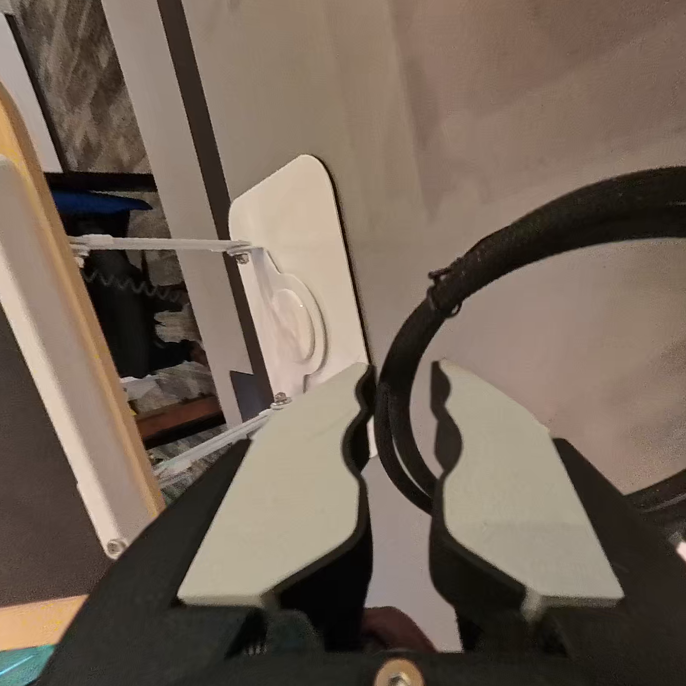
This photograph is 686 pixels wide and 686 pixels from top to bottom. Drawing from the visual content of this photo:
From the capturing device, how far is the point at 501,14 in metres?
0.18

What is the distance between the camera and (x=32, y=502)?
256 millimetres

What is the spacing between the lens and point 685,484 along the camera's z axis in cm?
13.1

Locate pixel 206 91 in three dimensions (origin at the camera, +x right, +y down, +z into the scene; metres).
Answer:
(-0.108, -0.205, 0.403)

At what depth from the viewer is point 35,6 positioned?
3513 mm

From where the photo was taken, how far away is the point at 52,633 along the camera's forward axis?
27.9 cm

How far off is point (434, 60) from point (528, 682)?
0.802ft

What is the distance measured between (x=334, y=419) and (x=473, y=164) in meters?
0.16

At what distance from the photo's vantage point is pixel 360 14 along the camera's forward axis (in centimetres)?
24.5

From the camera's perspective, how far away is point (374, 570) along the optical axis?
37.6cm

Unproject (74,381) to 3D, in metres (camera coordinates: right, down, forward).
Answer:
(-0.133, 0.023, 0.232)

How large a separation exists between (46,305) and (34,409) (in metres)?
0.06

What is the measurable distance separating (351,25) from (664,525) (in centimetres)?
29.4

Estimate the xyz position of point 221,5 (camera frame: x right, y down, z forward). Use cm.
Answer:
(-8.0, -23.6, 35.0)

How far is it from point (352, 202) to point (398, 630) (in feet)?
0.80

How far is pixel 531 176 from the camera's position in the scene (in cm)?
18.3

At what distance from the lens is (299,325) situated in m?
0.35

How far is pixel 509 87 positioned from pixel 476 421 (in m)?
0.16
